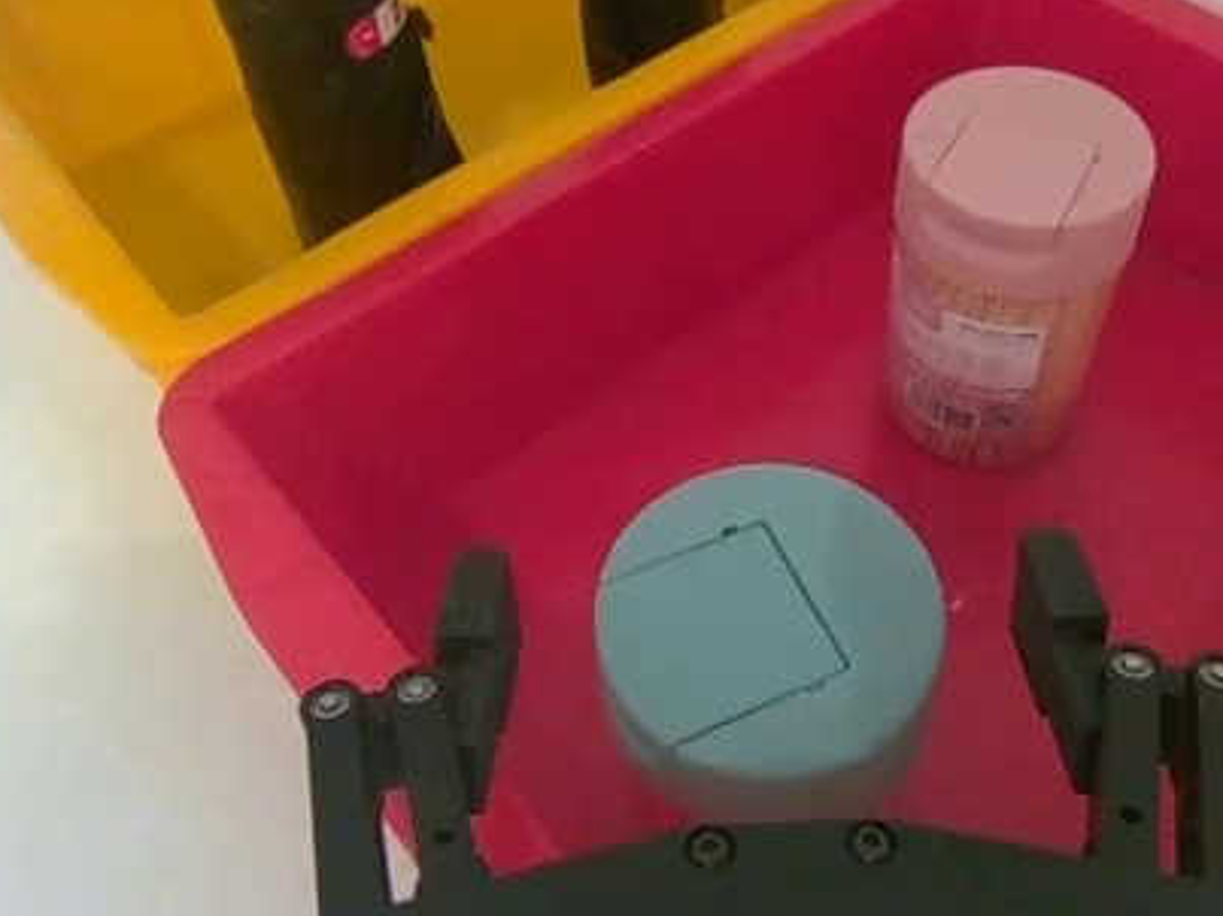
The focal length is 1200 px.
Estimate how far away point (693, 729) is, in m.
0.15
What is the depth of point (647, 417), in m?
0.29
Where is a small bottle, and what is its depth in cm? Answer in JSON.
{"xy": [1027, 165], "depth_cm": 22.6}
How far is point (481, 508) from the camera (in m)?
0.27
